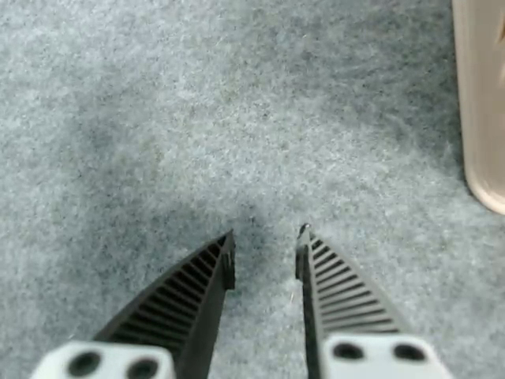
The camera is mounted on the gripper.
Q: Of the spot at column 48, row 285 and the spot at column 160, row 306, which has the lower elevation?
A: the spot at column 48, row 285
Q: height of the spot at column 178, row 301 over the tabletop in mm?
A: 61 millimeters
